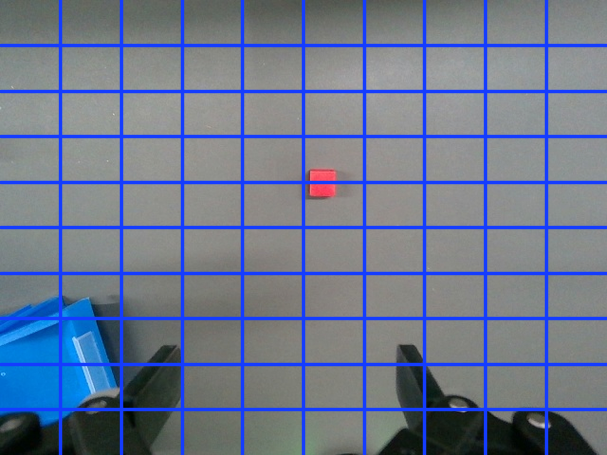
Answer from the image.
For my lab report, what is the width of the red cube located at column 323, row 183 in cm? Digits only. 4.3
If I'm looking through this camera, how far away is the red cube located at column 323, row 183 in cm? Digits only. 53.9
